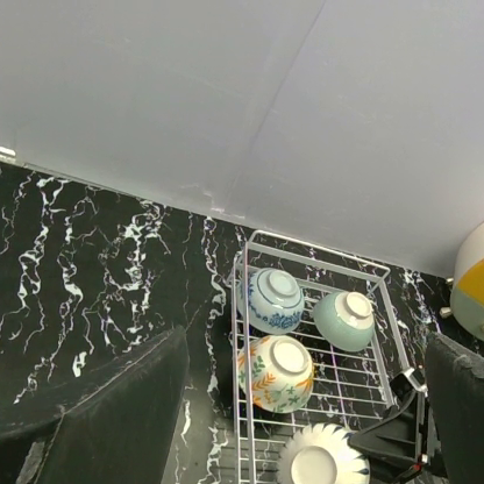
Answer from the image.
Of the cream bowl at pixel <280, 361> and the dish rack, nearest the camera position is the cream bowl.
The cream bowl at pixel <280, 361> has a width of 8.4 cm.
